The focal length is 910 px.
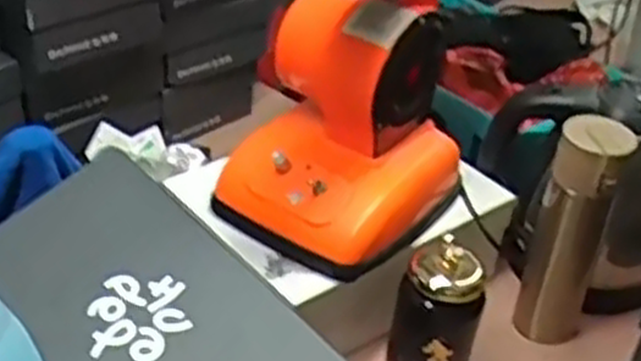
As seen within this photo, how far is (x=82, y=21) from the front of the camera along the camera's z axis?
935 millimetres

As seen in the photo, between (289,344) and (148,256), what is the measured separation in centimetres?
13.6

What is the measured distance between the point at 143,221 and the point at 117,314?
0.082 meters

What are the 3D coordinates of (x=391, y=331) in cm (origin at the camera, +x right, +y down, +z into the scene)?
(6.8, 14.5, 88.1)

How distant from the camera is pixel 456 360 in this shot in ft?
2.760

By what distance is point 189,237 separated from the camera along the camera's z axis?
72.4 cm

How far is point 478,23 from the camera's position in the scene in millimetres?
1217

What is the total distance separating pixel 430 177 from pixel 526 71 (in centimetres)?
35.7

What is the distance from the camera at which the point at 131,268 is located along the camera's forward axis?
27.93 inches

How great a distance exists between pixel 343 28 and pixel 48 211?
30.4 cm

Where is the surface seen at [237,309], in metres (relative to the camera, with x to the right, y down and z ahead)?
(-0.063, 0.098, 0.689)

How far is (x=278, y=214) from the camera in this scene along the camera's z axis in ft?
2.746

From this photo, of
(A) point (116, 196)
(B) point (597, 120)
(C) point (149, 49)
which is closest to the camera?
(A) point (116, 196)

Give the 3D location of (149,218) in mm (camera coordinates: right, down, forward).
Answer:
(-138, 31, 731)

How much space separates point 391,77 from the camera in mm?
813

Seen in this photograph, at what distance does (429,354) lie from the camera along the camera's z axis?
821 millimetres

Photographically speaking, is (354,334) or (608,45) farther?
(608,45)

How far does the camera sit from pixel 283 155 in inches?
33.44

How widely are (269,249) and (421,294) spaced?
15.1cm

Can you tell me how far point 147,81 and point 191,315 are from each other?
1.486 ft

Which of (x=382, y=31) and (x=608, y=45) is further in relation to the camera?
(x=608, y=45)

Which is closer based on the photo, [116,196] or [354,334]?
[116,196]

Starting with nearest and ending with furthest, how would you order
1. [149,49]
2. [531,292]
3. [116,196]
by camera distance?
[116,196] < [531,292] < [149,49]
